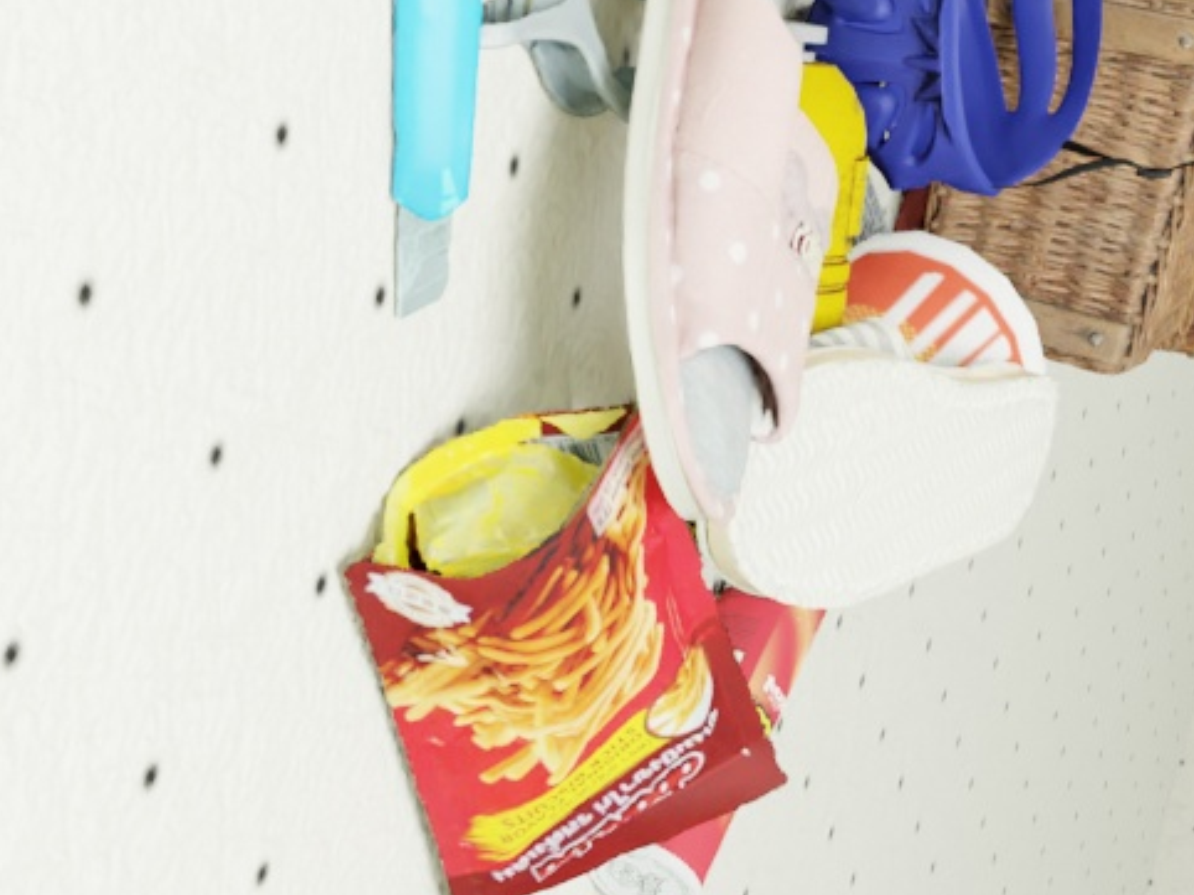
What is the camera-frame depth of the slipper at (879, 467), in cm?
94.7
